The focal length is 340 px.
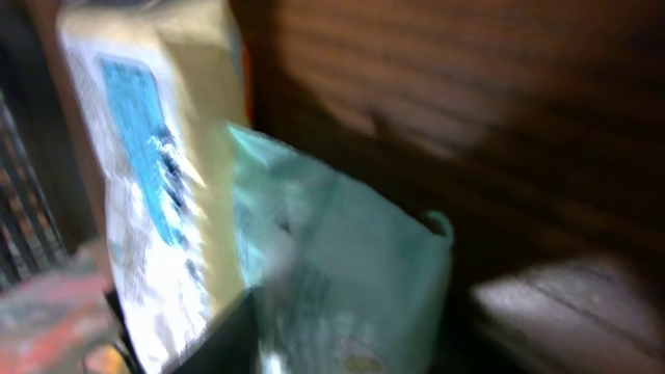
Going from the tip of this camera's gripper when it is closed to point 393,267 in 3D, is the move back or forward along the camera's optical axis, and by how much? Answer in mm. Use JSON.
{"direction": "back", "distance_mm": 18}

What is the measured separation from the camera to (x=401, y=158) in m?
0.083

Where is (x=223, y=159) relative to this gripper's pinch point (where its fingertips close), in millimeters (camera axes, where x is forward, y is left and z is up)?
(11, 33, 43)

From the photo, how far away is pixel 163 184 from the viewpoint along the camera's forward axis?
0.368 feet

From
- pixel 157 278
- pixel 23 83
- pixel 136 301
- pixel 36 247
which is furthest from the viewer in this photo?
pixel 36 247

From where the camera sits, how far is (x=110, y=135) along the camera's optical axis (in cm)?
14.0

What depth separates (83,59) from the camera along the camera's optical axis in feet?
0.406

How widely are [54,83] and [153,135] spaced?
0.384 meters

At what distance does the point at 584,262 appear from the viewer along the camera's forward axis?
0.205 ft

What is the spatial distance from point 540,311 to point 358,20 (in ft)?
0.251

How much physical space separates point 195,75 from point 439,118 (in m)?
0.067

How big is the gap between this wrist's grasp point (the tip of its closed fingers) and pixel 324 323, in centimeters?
1.9

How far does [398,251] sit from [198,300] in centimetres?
8.6

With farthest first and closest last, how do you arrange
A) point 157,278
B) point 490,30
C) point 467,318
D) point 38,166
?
point 38,166
point 157,278
point 467,318
point 490,30

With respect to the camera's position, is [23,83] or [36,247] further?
[36,247]

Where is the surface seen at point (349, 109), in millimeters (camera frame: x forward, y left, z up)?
(90, -5, 20)

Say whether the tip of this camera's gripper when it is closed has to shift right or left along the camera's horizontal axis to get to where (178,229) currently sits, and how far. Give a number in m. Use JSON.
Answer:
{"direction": "left", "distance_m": 0.053}

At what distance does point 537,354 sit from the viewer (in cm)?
7.5

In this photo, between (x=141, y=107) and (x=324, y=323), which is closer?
(x=324, y=323)

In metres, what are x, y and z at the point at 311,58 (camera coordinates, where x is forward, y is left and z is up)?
(0.094, 0.005, 0.035)

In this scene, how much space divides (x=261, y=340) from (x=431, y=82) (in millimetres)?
73

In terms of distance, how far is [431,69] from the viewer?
71 mm

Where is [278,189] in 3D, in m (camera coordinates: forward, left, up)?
(0.090, 0.013, -0.001)

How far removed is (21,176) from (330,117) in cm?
47.5

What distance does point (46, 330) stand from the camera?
933 millimetres

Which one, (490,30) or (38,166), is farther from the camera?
(38,166)

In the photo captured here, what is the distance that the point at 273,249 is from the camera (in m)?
0.086
